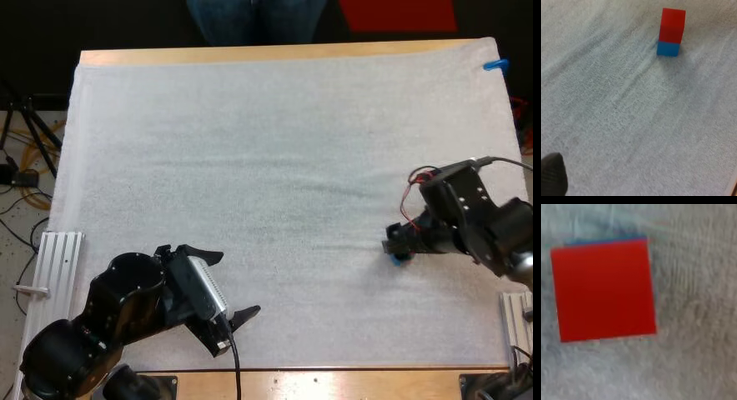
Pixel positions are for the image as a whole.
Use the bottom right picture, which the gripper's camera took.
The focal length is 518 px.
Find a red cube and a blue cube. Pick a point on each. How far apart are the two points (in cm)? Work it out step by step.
Red cube: at (603, 290), depth: about 23.7 cm
Blue cube: at (605, 244), depth: about 23.8 cm
Gap in the image plane: about 2.1 cm
Depth gap = 23.8 - 23.7 = 0.1 cm
Distance = sqrt(gap in the image plane^2 + depth gap^2) = sqrt(2.1^2 + 0.1^2) = 2.1 cm
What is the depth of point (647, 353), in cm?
27.9
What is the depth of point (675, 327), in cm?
27.9
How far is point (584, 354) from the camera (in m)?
0.281
